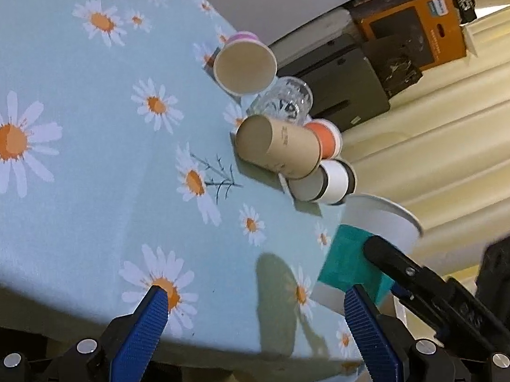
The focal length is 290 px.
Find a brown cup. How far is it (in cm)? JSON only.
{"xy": [281, 147], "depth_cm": 28.5}
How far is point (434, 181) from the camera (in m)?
1.029
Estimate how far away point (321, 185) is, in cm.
35.6
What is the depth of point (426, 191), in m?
1.036
